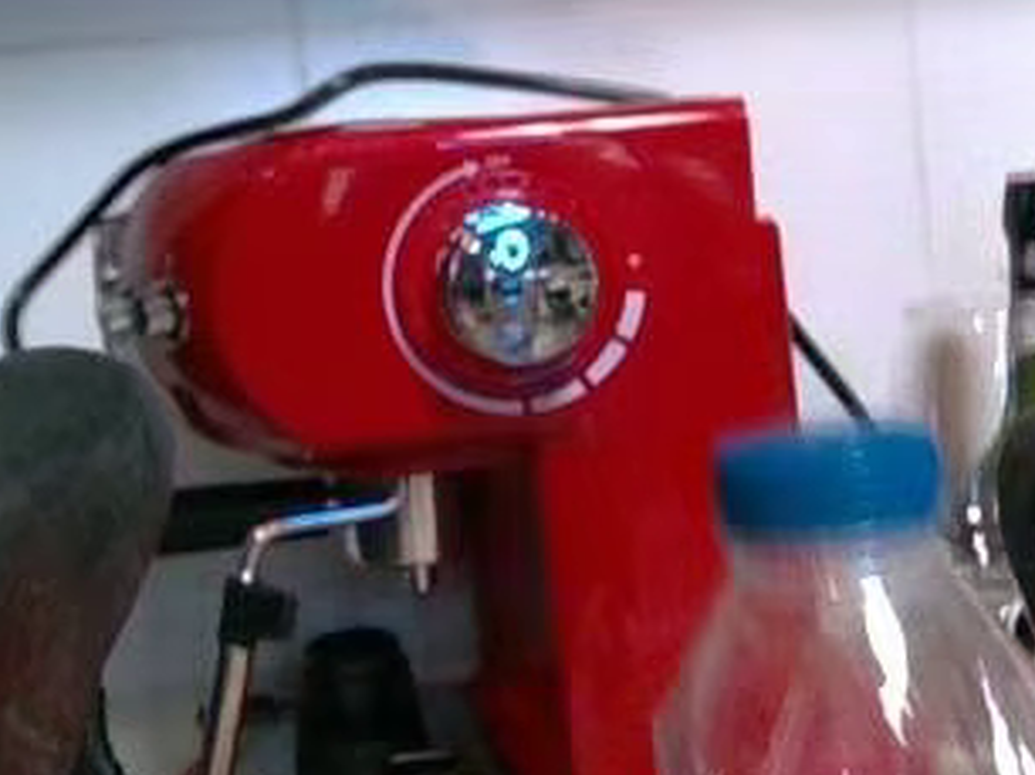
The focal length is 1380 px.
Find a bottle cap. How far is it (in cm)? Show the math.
Location: (833, 478)
Edge pixels: (717, 489), (944, 474)
Size in the image = √((944 − 717)² + (489 − 474)²) = 227 px
True size ≈ 2.9 cm
Distance = focal length × true size ÷ size in the image = 1380 × 2.9 ÷ 227 = 17.6 cm
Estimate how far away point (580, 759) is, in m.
0.425
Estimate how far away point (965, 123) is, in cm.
64.2
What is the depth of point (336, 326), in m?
0.395
